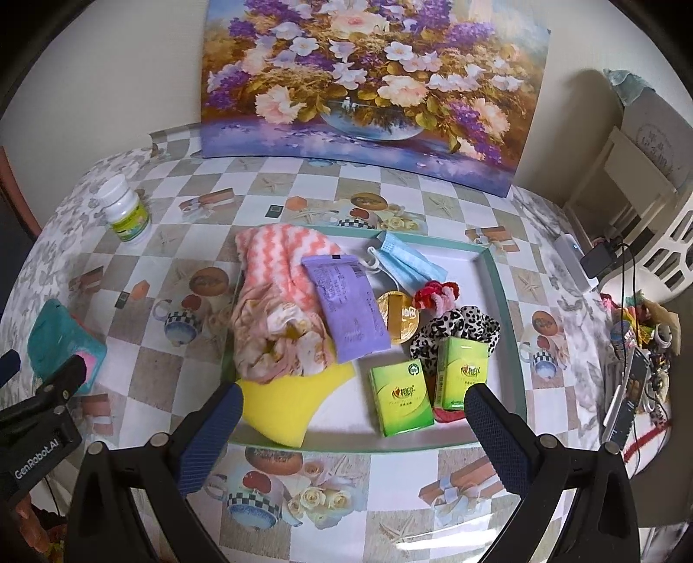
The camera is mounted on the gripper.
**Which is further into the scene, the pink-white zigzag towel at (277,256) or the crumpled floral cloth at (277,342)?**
The pink-white zigzag towel.

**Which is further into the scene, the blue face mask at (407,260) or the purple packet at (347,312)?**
The blue face mask.

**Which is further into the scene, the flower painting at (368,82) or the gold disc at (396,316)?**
The flower painting.

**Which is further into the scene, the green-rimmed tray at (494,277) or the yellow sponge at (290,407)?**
The green-rimmed tray.

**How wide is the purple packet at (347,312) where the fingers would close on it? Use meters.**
0.051 m.

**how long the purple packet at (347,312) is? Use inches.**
4.0 in.

